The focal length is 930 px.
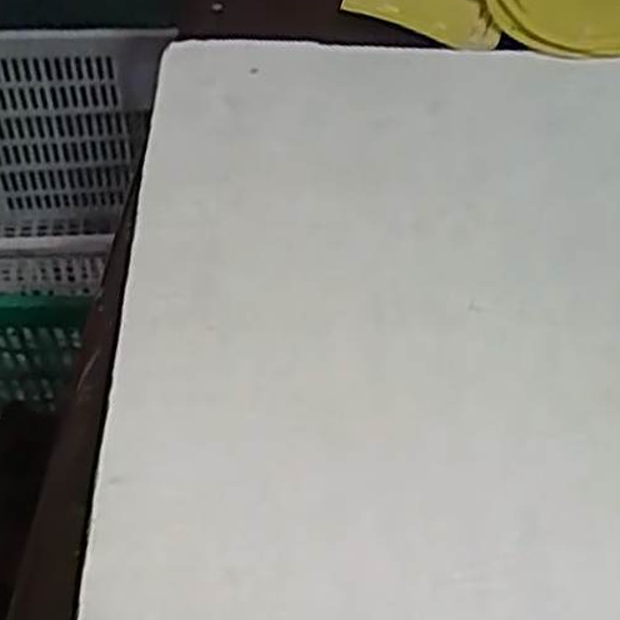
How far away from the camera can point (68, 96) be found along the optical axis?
1.407 metres

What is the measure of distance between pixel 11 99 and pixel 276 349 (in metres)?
1.181

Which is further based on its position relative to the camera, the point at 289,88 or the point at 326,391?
the point at 289,88

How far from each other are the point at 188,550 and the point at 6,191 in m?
1.318

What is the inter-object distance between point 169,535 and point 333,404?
74 millimetres

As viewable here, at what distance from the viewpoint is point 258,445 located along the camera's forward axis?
1.005 ft

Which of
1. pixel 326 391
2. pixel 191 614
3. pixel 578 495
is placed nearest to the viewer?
pixel 191 614

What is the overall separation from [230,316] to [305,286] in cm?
3.1

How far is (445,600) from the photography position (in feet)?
0.867

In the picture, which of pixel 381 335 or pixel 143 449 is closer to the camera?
pixel 143 449

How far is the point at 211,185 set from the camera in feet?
1.307

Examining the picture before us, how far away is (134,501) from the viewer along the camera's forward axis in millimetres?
287

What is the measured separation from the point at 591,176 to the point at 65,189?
1.229 meters

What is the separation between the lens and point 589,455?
0.303 metres

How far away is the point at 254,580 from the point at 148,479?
4.9 cm

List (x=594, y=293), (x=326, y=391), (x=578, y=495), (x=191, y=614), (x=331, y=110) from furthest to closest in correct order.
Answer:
(x=331, y=110)
(x=594, y=293)
(x=326, y=391)
(x=578, y=495)
(x=191, y=614)

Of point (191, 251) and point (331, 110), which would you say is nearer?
point (191, 251)

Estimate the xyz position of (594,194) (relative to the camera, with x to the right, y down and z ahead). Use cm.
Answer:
(12.3, -5.0, 40.1)

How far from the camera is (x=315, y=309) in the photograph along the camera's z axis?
349 millimetres

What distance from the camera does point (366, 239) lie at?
1.228 feet

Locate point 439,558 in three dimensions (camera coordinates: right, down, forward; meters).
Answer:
(0.039, 0.075, 0.275)

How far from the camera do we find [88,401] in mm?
317

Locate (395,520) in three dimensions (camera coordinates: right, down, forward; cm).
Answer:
(2.7, 6.6, 28.7)
